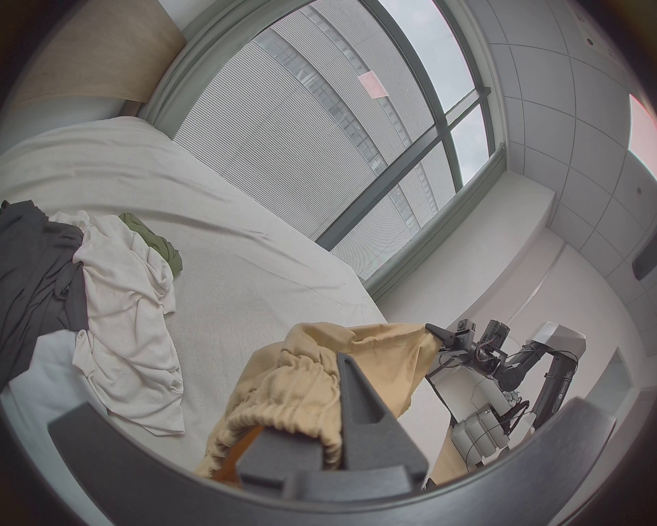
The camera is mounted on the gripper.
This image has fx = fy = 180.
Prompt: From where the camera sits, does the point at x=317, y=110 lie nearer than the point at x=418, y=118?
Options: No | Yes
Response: Yes

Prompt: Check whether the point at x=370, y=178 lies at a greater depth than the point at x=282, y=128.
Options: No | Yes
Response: Yes

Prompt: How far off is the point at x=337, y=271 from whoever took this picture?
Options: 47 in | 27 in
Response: 47 in

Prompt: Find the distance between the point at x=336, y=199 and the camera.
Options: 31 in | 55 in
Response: 55 in

